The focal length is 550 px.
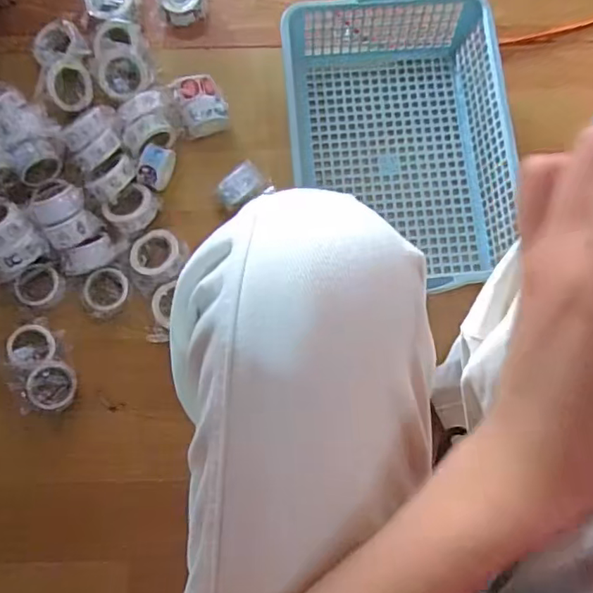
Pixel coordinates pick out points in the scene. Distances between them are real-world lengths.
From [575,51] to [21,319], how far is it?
77.8cm

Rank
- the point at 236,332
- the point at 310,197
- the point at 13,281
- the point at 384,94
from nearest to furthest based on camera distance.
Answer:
the point at 236,332, the point at 310,197, the point at 13,281, the point at 384,94

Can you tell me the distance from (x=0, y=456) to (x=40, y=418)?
283 millimetres

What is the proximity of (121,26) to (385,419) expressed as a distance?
0.671 metres

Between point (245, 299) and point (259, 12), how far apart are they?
64.7 cm

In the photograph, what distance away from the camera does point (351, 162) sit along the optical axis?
0.708m

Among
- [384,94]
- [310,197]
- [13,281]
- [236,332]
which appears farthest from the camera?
[384,94]

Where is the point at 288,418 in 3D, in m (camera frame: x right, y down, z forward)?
(-0.003, 0.052, 0.234)

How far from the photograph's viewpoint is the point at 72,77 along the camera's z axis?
27.10 inches

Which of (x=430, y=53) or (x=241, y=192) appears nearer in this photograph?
(x=241, y=192)

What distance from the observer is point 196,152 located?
711 mm

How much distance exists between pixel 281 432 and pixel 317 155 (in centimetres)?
52.8

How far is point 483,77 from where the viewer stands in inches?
26.30

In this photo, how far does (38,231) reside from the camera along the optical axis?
62.6 cm

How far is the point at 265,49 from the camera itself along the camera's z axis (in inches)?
28.89

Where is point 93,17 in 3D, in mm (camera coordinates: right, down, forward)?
(-267, -367, 722)

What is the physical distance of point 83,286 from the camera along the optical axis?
25.58 inches

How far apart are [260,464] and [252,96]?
0.585m

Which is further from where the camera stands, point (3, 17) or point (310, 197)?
point (3, 17)

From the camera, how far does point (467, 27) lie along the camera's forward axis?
2.236 ft

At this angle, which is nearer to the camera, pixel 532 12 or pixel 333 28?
pixel 333 28

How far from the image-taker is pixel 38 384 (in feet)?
1.987

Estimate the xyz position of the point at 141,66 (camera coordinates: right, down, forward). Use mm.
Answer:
(-195, -288, 688)
